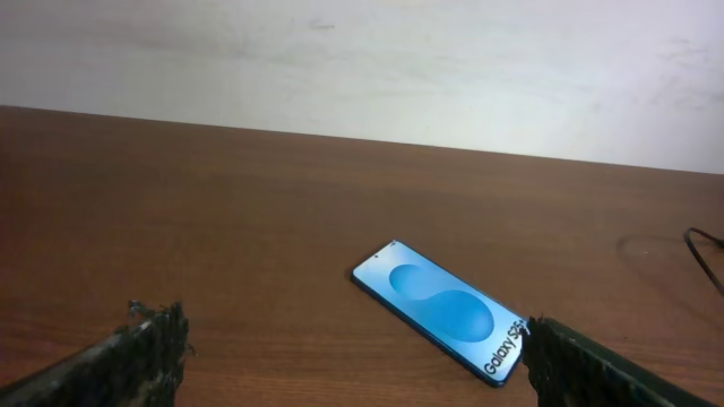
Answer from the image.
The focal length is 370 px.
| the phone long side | 156 mm. |
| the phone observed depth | 321 mm. |
